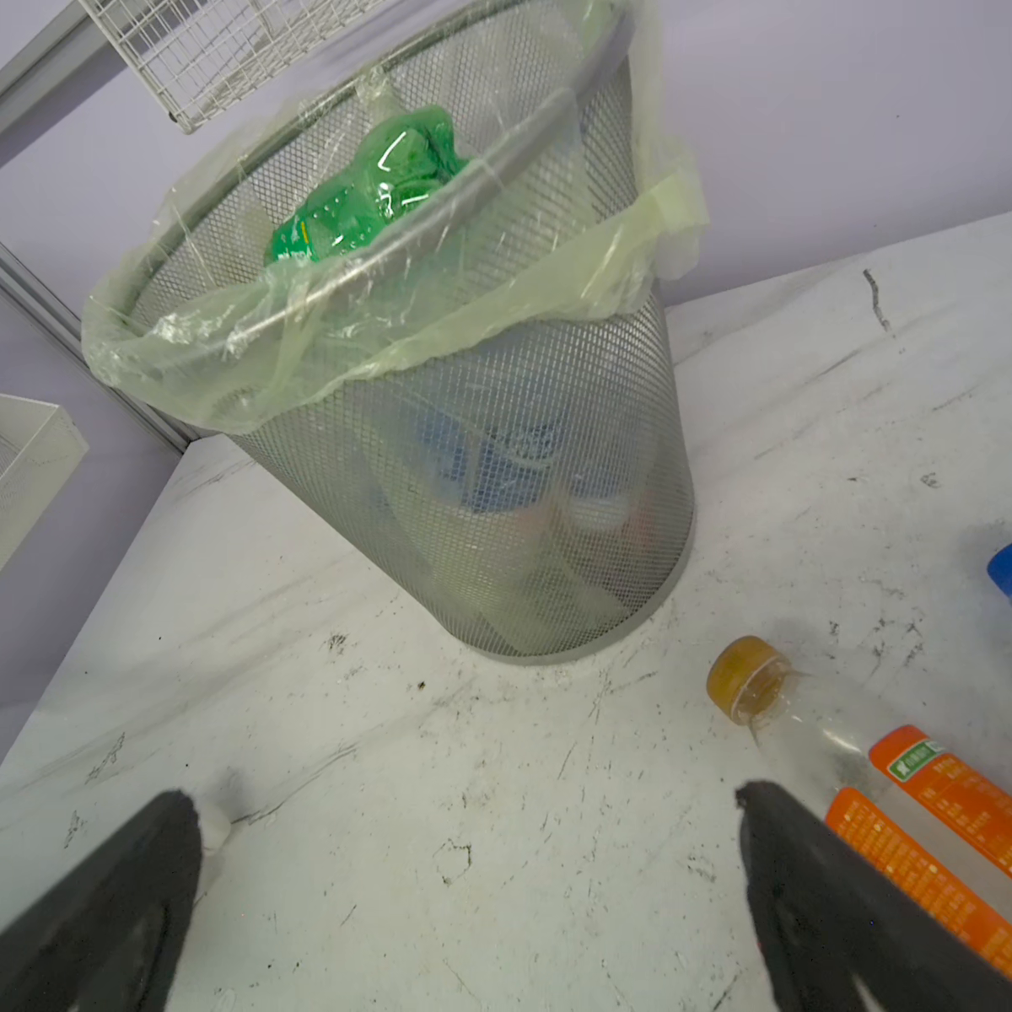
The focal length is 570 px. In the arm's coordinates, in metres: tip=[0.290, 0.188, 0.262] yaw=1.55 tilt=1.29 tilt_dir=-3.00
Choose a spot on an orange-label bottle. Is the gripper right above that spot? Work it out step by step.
Orange-label bottle: pixel (958, 823)
Where the gripper would land: (725, 983)
Error right in the picture ≈ 0.100 m
Error up in the picture ≈ 0.031 m
Picture right, in the arm's axes = (cos(yaw), sin(yaw)) = (cos(1.55), sin(1.55)) = (0.021, 1.000)
Picture up, in the arm's axes = (-sin(yaw), cos(yaw)) = (-1.000, 0.021)
Move = error right × picture right + error up × picture up = 0.100 × (0.021, 1.000) + 0.031 × (-1.000, 0.021) = (-0.029, 0.101) m
New position = tip + move = (0.290, 0.188) + (-0.029, 0.101) = (0.261, 0.289) m
Distance to move = √((-0.029)² + 0.101²) = 0.105 m
Lined up (within 0.02 m)? 0.105 ≥ 0.02, so no
